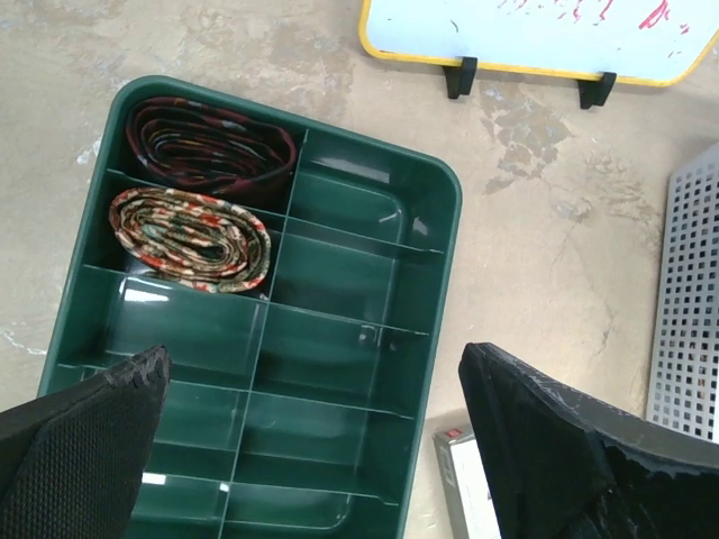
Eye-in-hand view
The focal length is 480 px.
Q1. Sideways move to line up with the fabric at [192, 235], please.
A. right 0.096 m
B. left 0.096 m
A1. B

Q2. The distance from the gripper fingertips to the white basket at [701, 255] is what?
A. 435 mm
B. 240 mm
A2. A

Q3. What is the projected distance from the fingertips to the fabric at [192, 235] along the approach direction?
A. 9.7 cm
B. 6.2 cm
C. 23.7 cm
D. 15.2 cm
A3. D

